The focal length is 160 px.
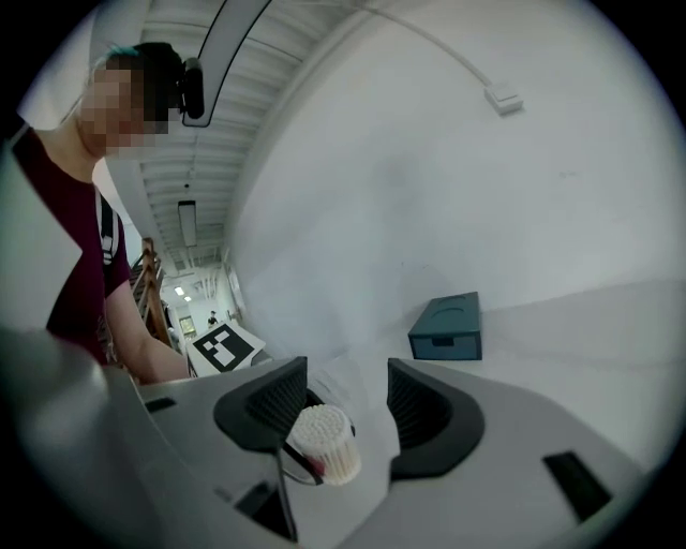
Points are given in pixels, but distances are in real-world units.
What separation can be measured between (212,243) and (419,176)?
131.51 inches

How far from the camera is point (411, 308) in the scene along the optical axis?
57.1 centimetres

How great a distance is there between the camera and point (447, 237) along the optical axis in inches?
17.34

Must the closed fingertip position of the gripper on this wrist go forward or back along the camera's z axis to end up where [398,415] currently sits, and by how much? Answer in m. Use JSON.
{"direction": "back", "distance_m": 0.026}

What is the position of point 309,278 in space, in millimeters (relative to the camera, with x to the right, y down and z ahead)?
(-221, 6, 953)

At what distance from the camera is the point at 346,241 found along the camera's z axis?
704 millimetres

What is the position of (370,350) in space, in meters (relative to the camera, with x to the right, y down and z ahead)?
(0.073, 0.222, 0.466)

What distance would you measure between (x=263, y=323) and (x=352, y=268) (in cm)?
165.4

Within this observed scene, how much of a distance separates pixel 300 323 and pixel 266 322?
32.90 inches

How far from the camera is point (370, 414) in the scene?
0.745ft

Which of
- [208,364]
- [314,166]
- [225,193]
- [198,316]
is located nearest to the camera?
[208,364]

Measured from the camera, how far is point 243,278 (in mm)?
1979

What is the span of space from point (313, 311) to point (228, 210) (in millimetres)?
2229

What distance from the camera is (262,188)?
3.801ft

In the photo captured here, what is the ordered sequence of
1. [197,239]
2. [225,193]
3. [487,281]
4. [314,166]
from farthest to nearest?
[197,239] > [225,193] > [314,166] > [487,281]

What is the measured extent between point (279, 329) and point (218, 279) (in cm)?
376.9

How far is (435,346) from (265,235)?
138.9cm

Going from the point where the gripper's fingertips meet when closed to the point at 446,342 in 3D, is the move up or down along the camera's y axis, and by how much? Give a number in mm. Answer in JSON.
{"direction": "down", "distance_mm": 78}

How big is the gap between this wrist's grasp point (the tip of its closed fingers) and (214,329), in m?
0.15

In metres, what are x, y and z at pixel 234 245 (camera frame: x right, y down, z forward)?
(-1.609, -0.463, 2.034)

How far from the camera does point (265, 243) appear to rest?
1.29 meters

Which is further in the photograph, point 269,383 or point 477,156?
point 477,156

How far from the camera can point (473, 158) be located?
32.8 centimetres

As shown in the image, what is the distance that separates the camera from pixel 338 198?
0.68 metres

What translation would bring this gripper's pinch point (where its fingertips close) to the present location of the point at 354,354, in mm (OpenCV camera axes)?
(32, 187, 369)

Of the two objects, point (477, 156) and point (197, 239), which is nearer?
point (477, 156)
